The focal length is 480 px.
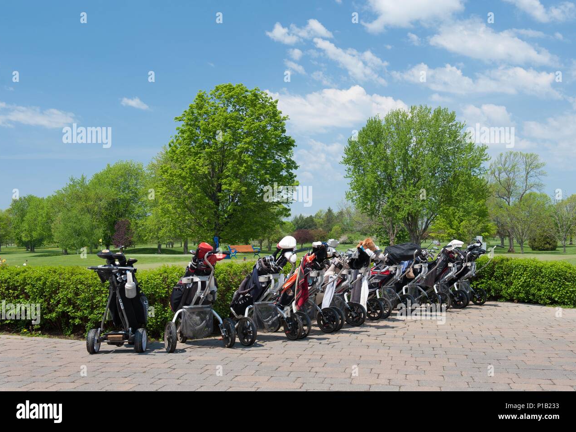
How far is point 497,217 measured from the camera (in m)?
55.8

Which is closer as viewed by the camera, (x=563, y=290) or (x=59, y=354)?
(x=59, y=354)

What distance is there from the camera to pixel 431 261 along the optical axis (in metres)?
12.0

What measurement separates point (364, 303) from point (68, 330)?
212 inches

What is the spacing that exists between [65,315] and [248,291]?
130 inches

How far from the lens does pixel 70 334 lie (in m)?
8.23

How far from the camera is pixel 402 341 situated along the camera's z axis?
7.79 meters

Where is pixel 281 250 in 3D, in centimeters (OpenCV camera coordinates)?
(-11, 58, 812)

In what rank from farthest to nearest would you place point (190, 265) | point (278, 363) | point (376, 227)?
point (376, 227) > point (190, 265) > point (278, 363)

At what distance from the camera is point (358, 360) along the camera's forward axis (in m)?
6.38

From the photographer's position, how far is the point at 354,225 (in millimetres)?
50691

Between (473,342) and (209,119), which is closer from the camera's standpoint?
(473,342)

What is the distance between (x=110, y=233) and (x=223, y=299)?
58068 mm

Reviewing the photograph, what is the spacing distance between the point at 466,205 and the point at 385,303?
3068 cm

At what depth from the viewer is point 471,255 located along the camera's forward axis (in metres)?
12.0

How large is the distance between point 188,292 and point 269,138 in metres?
21.4

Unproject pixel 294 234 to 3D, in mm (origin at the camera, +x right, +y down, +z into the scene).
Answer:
(662, 1854, 46813)

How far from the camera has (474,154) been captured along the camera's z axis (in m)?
39.7

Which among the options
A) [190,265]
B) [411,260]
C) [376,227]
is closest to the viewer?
[190,265]

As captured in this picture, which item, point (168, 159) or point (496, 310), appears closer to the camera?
point (496, 310)

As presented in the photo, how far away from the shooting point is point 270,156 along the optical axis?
28624 millimetres

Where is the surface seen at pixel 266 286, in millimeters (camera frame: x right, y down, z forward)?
(-350, 1153, 7883)
